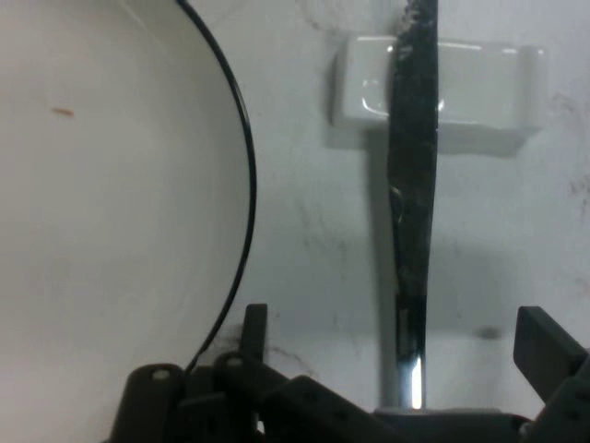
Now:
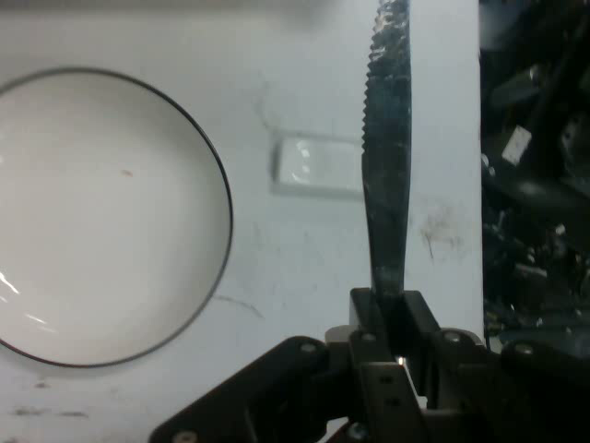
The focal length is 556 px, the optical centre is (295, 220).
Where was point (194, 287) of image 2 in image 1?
[188, 320]
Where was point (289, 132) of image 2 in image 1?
[358, 31]
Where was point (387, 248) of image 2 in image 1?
moved
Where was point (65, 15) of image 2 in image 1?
out of view
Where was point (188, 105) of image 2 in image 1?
out of view
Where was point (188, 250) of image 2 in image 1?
[176, 251]
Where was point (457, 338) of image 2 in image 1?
on the gripper
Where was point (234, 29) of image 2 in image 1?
out of view
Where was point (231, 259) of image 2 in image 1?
[257, 268]
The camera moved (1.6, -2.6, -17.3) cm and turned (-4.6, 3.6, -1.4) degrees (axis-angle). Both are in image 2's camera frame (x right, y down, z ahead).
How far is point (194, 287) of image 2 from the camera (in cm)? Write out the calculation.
Match in image 1: (188, 320)
Lens distortion: small
Without the rotation = (188, 320) rotated by (4.6, -3.6, 1.4) degrees = (151, 272)
Parallax in x = 151 − 194 = -43 px
Pixels from centre = 151 − 295 = -144 px
Depth = (focal length × move right − pixels from centre × move ahead) ÷ parallax = (556 × 1.6 − (-144) × (-17.3)) ÷ (-43) = (889.6 − 2491.2) ÷ (-43) = -1601.6 ÷ (-43) = 37.2 cm
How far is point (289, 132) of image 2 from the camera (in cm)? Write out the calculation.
Match in image 1: (358, 31)
Lens distortion: small
Without the rotation = (358, 31) rotated by (4.6, -3.6, 1.4) degrees = (329, -18)
Parallax in y = -18 − 132 = -150 px
Pixels from centre = -18 − 220 = -238 px
Depth = (focal length × move down − pixels from centre × move ahead) ÷ parallax = (556 × (-2.6) − (-238) × (-17.3)) ÷ (-150) = (-1445.6 − 4117.4) ÷ (-150) = -5563 ÷ (-150) = 37.1 cm
